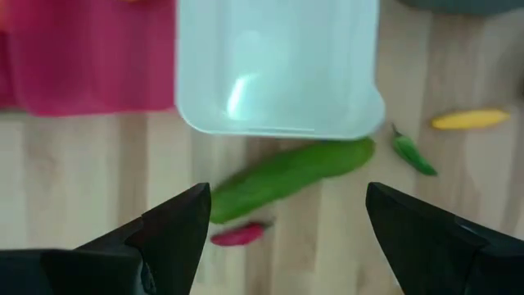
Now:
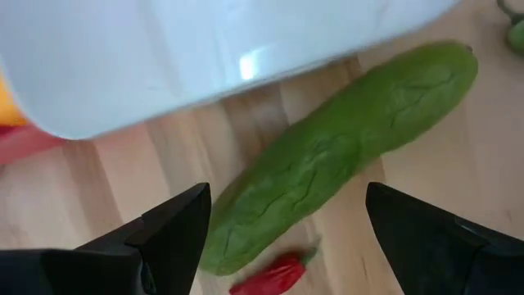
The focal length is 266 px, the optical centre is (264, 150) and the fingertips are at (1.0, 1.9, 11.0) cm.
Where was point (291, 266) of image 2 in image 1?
[255, 230]
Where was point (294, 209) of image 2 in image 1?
[274, 194]
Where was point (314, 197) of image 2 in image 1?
[285, 191]
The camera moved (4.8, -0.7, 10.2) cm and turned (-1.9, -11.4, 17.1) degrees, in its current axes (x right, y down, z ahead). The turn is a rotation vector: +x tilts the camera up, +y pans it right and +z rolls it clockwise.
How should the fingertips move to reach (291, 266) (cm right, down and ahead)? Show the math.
In image 1: (255, 230)
Lens distortion: small
With the camera's turn undone = (255, 230) rotated by (1.9, 11.4, -17.1) degrees = (331, 213)
Disparity in y = 213 - 266 = -53 px
Pixels from centre = 213 - 150 = 63 px
Depth = (focal length · move down - pixels from centre · move ahead) / disparity = (266 · (-0.7) - 63 · 10.2) / (-53) = (-186.2 - 642.6) / (-53) = -828.8 / (-53) = 15.6 cm
Right of the camera = (x - centre x) · depth / focal length = (291 - 264) · 15.6 / 266 = 1.6 cm
Down from the camera = (y - centre y) · depth / focal length = (266 - 150) · 15.6 / 266 = 6.8 cm
From the fingertips = (right, down, depth) - fingertips = (1.6, 6.8, 15.6) - (1.0, 1.9, 11.0) = (0.6, 4.9, 4.6) cm
If I closed now, would that point be between the fingertips? no
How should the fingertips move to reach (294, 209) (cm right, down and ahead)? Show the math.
In image 1: (274, 194)
Lens distortion: small
With the camera's turn undone = (274, 194) rotated by (1.9, 11.4, -17.1) degrees = (339, 173)
Disparity in x = 339 - 294 = 45 px
Pixels from centre = 339 - 264 = 75 px
Depth = (focal length · move right - pixels from centre · move ahead) / disparity = (266 · 4.8 - 75 · 10.2) / 45 = (1276.8 - 765) / 45 = 511.8 / 45 = 11.4 cm
Right of the camera = (x - centre x) · depth / focal length = (294 - 264) · 11.4 / 266 = 1.3 cm
Down from the camera = (y - centre y) · depth / focal length = (209 - 150) · 11.4 / 266 = 2.5 cm
From the fingertips = (right, down, depth) - fingertips = (1.3, 2.5, 11.4) - (1.0, 1.9, 11.0) = (0.3, 0.6, 0.4) cm
If I closed now, would that point be between the fingertips? yes
